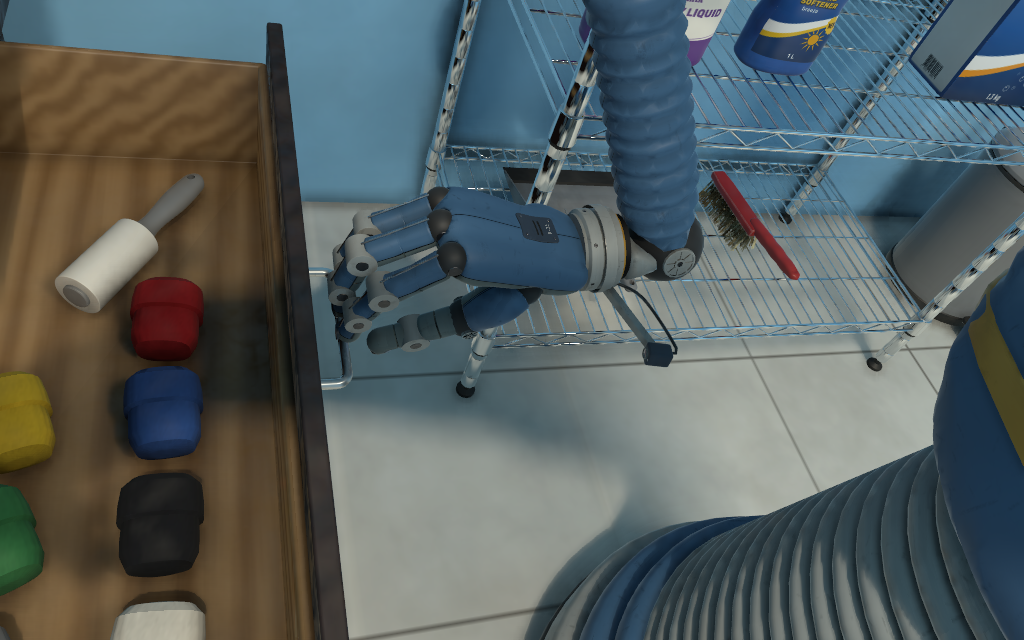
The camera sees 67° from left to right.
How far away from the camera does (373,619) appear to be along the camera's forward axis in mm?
1003

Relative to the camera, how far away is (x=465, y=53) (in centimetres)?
123.0

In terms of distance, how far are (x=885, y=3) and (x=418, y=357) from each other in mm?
1037

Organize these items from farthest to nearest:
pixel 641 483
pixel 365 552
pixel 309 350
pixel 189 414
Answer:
pixel 641 483, pixel 365 552, pixel 189 414, pixel 309 350

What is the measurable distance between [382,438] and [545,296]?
440 mm

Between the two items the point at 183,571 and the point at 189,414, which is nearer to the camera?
the point at 183,571

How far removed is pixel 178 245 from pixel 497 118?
66.4cm

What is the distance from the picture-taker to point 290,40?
117.4 cm

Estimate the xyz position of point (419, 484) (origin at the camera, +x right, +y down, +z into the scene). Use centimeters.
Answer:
(-13.7, 24.4, 113.9)

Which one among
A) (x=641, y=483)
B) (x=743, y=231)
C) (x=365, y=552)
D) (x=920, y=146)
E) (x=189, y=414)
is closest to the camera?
(x=189, y=414)

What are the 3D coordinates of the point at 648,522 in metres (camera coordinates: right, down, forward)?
(0.213, 0.316, 1.200)

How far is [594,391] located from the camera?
1.334 metres

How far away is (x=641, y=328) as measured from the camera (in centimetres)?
75.7

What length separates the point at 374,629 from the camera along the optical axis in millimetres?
995

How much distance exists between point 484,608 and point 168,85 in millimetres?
778

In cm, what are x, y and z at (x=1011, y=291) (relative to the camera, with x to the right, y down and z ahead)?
(31.4, -1.8, 48.4)

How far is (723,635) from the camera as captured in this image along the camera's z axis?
690mm

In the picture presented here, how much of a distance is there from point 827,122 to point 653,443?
31.74 inches

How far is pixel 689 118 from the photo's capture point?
2.270 ft

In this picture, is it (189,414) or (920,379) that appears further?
(920,379)

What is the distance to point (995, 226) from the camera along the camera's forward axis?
1534mm

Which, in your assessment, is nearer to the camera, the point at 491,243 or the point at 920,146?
the point at 491,243

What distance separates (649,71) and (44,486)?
2.127ft
